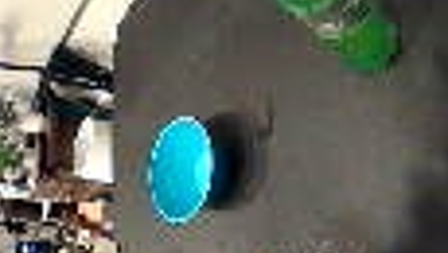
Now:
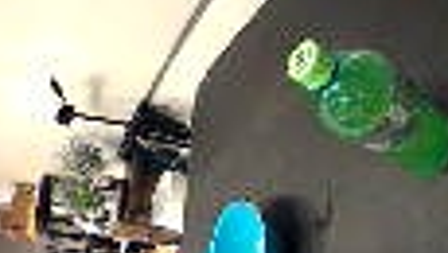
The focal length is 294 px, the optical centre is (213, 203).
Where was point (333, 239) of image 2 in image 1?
[275, 147]
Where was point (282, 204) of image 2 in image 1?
[221, 120]
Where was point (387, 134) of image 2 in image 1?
[340, 13]
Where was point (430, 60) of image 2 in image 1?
out of view
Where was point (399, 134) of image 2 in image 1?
[352, 14]
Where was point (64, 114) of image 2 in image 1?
out of view
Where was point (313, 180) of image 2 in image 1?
[251, 94]
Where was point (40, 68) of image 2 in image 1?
out of view
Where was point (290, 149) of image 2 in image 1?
[224, 69]
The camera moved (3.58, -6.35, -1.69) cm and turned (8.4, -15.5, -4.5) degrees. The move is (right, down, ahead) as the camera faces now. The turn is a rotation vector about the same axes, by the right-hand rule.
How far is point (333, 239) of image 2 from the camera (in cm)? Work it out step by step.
Match in image 1: (275, 147)
Lens distortion: too large to triangulate
Depth by eye ≈ 41.2 cm
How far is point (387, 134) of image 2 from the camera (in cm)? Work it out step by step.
Match in image 1: (340, 13)
Lens distortion: too large to triangulate
Depth by eye ≈ 20.8 cm
